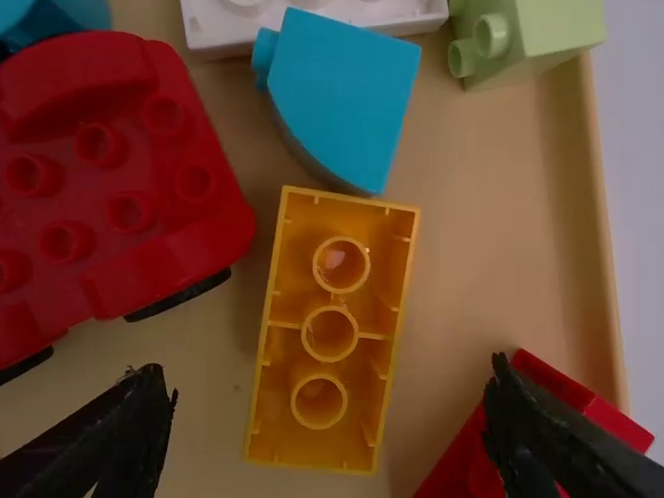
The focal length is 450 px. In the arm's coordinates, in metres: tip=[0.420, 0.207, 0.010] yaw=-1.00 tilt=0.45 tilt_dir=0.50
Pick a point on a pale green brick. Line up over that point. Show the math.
Pale green brick: at (540, 10)
Where the gripper would land: (323, 375)
Offset right in the image ≈ 0.049 m
Offset up in the image ≈ 0.082 m
Image right, in the arm's axes = (cos(yaw), sin(yaw)) = (cos(-1.00), sin(-1.00)) = (0.540, -0.841)
Image up, in the arm's axes = (-sin(yaw), cos(yaw)) = (0.841, 0.540)
Move = offset right · image right + offset up · image up = 0.049 · (0.540, -0.841) + 0.082 · (0.841, 0.540) = (0.095, 0.003) m
Target = tip + move = (0.420, 0.207) + (0.095, 0.003) = (0.515, 0.210) m
Distance to move = √(0.095² + 0.003²) = 0.095 m
Lined up before moving (within 0.02 m)? 0.095 ≥ 0.02, so no
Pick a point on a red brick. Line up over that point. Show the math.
Red brick: at (461, 453)
Where the gripper would land: (323, 375)
Offset right in the image ≈ 0.041 m
Offset up in the image ≈ -0.031 m
Image right, in the arm's axes = (cos(yaw), sin(yaw)) = (cos(-1.00), sin(-1.00)) = (0.540, -0.841)
Image up, in the arm's axes = (-sin(yaw), cos(yaw)) = (0.841, 0.540)
Move = offset right · image right + offset up · image up = 0.041 · (0.540, -0.841) + (-0.031) · (0.841, 0.540) = (-0.004, -0.051) m
Target = tip + move = (0.420, 0.207) + (-0.004, -0.051) = (0.416, 0.156) m
Distance to move = √((-0.004)² + (-0.051)²) = 0.051 m
Lined up before moving (within 0.02 m)? 0.051 ≥ 0.02, so no
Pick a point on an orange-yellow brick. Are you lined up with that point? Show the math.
Orange-yellow brick: at (330, 333)
Where the gripper would land: (323, 375)
Offset right in the image ≈ 0.002 m
Offset up in the image ≈ 0.008 m
Image right, in the arm's axes = (cos(yaw), sin(yaw)) = (cos(-1.00), sin(-1.00)) = (0.540, -0.841)
Image up, in the arm's axes = (-sin(yaw), cos(yaw)) = (0.841, 0.540)
Move = offset right · image right + offset up · image up = 0.002 · (0.540, -0.841) + 0.008 · (0.841, 0.540) = (0.008, 0.003) m
Target = tip + move = (0.420, 0.207) + (0.008, 0.003) = (0.428, 0.210) m
Distance to move = √(0.008² + 0.003²) = 0.009 m
Lined up (within 0.02 m)? 0.009 < 0.02, so yes
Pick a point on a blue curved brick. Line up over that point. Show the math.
Blue curved brick: at (347, 93)
Where the gripper would land: (323, 375)
Offset right in the image ≈ 0.006 m
Offset up in the image ≈ 0.063 m
Image right, in the arm's axes = (cos(yaw), sin(yaw)) = (cos(-1.00), sin(-1.00)) = (0.540, -0.841)
Image up, in the arm's axes = (-sin(yaw), cos(yaw)) = (0.841, 0.540)
Move = offset right · image right + offset up · image up = 0.006 · (0.540, -0.841) + 0.063 · (0.841, 0.540) = (0.056, 0.029) m
Target = tip + move = (0.420, 0.207) + (0.056, 0.029) = (0.476, 0.236) m
Distance to move = √(0.056² + 0.029²) = 0.063 m
Lined up before moving (within 0.02 m)? 0.063 ≥ 0.02, so no
